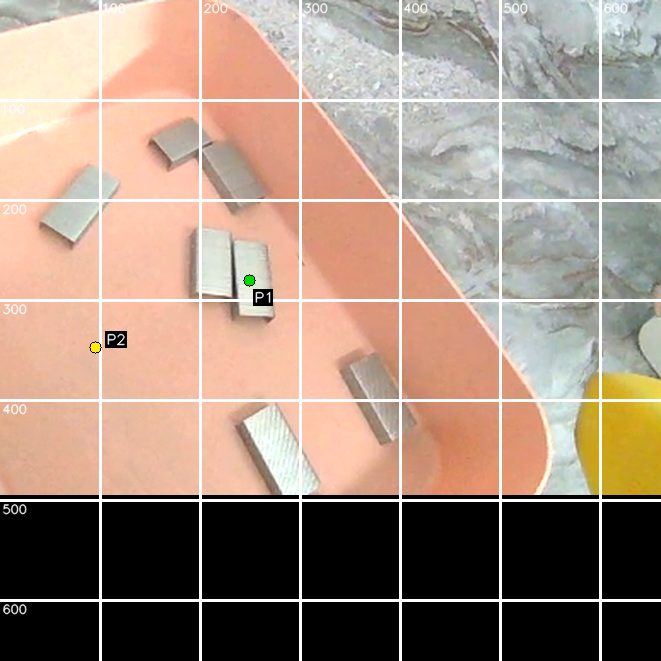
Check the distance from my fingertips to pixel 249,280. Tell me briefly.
13 centimeters away.
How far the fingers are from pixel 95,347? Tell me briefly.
Around 11 centimeters to pixel 95,347.
